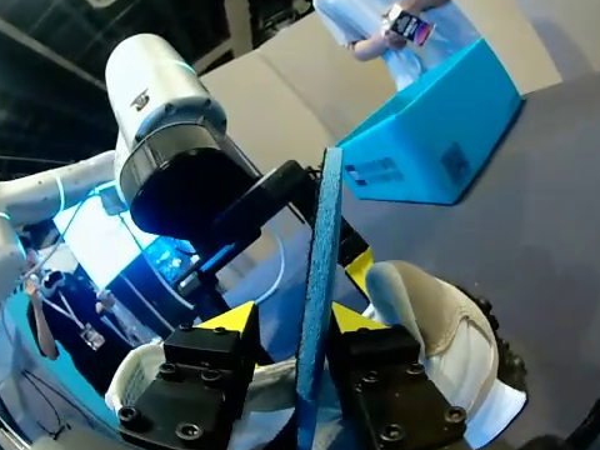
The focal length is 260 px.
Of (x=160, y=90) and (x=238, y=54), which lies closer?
(x=160, y=90)

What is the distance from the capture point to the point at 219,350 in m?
0.074

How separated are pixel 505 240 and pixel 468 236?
0.052 m

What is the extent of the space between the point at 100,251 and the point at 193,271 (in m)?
1.801

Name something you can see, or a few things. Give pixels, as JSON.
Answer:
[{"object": "insole", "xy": [318, 236]}]

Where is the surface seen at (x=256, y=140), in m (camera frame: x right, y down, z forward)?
(-0.300, -0.586, 1.750)

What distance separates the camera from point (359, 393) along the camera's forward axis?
64 mm

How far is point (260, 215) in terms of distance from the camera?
6.78 inches

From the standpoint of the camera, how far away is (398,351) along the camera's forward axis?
0.075 m

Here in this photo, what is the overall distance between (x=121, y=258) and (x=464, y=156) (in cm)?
190.2

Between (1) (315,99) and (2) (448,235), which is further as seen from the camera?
(1) (315,99)

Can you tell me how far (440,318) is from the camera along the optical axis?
0.289ft

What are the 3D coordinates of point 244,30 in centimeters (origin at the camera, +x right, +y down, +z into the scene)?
(-102.8, -362.2, 386.4)

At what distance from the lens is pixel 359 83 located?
190.5 cm

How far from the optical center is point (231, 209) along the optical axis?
16.9cm

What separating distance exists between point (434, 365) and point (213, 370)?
0.253 feet

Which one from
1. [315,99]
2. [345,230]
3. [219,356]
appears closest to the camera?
[219,356]

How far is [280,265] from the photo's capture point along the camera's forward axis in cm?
69.6
